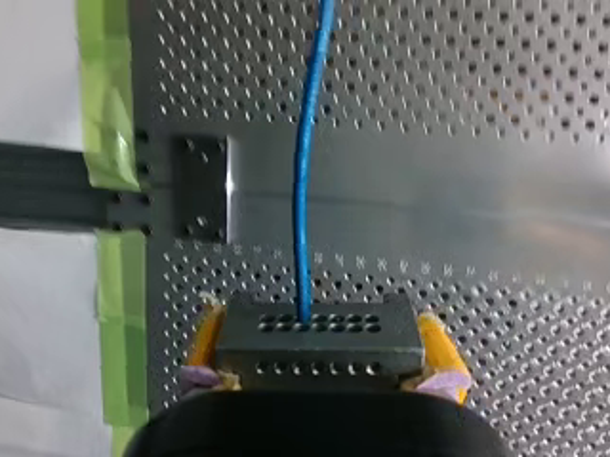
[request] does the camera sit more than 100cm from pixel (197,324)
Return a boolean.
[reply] False
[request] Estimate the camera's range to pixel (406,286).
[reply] 53.2cm.
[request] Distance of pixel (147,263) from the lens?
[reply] 57.2cm.
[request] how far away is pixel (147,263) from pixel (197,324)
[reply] 7.8cm.
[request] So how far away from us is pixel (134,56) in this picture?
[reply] 52.8cm.
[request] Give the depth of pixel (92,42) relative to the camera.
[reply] 53.2cm.
